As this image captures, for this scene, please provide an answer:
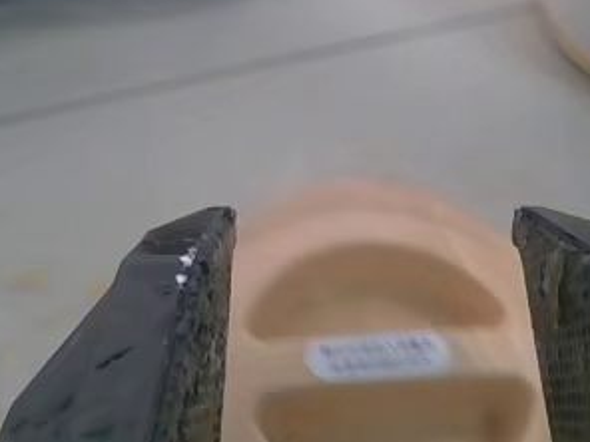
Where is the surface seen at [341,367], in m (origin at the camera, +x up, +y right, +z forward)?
(-0.039, 0.012, 0.216)

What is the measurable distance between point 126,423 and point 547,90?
1.045 ft

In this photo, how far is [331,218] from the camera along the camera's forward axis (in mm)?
257

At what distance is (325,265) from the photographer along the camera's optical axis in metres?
0.25

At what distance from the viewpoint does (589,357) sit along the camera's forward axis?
0.08 meters

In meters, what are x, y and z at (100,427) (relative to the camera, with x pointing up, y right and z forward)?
(-0.016, -0.015, 0.062)

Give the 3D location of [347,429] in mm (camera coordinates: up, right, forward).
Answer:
(-56, 14, 218)

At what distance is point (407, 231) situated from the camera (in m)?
0.25

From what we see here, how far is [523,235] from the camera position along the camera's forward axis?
0.10 metres

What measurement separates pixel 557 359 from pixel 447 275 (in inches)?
5.94

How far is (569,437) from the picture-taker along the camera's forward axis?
0.09 meters

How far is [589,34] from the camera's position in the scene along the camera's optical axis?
32.9cm

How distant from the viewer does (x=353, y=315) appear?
24.3 centimetres

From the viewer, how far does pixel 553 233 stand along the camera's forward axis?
0.09m
